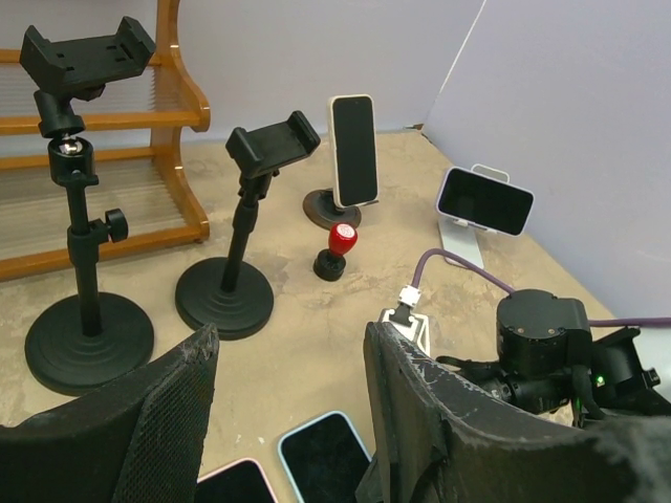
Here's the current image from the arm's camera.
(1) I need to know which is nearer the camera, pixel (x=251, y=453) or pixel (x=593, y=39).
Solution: pixel (x=251, y=453)
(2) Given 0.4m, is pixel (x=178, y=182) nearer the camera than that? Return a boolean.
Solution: false
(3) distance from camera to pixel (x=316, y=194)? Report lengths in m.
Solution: 0.705m
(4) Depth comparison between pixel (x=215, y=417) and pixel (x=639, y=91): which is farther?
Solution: pixel (x=639, y=91)
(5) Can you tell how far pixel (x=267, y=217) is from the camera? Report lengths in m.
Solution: 0.647m
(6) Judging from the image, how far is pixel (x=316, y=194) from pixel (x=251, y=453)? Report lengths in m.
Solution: 0.406m
